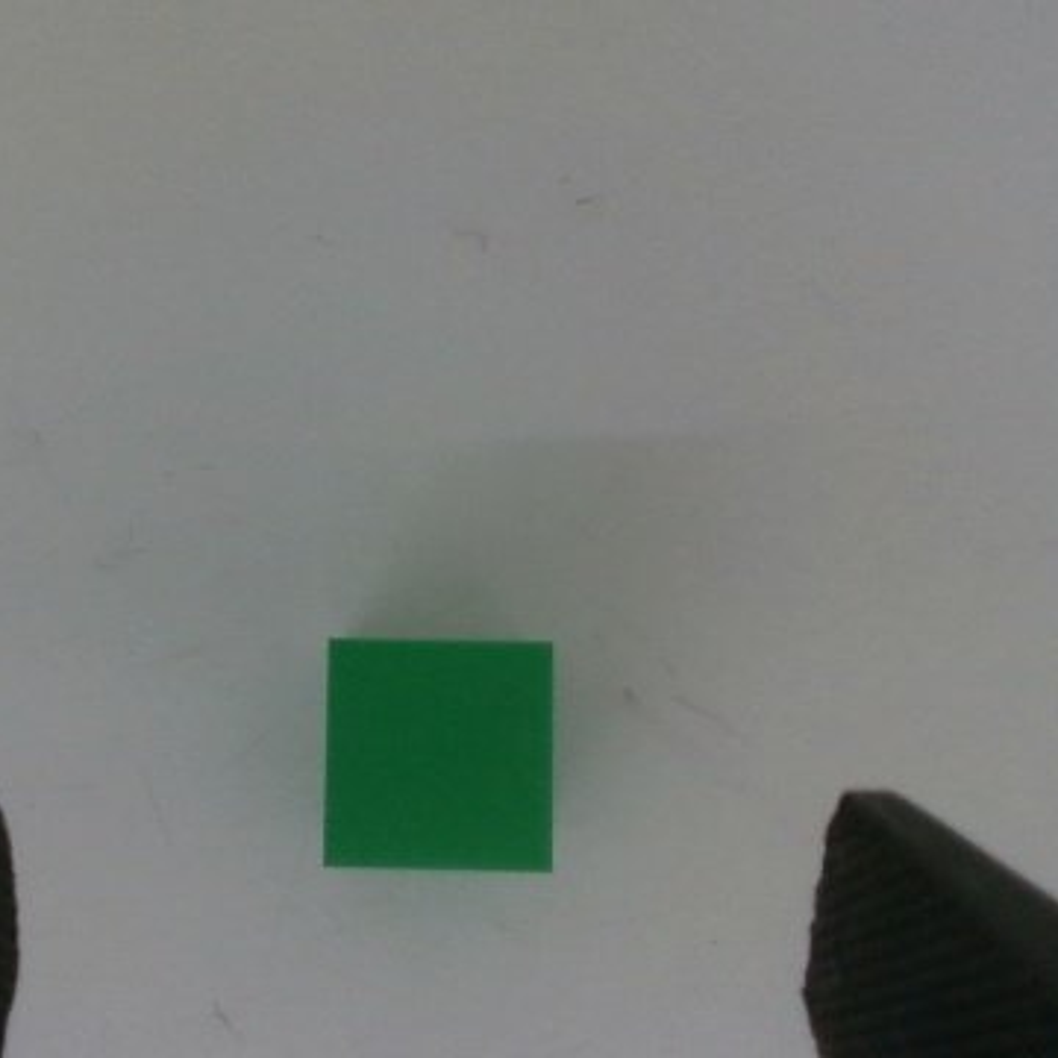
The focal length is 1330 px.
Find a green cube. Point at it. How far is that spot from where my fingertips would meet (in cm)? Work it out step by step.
Where the fingertips would meet: pixel (415, 880), depth ~ 11.9 cm
Green cube: pixel (436, 703), depth ~ 28.6 cm
Forward = object depth - fingertip depth = 28.6 - 11.9 = 16.7 cm
Right of the fingertips ~ 1.4 cm
Down from the fingertips ~ 0.7 cm
Distance = sqrt(forward**2 + right**2 + down**2) = sqrt(16.7**2 + 1.4**2 + 0.7**2) = 16.8 cm
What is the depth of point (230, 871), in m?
0.332
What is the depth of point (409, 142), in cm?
35.8
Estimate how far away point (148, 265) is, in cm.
35.7
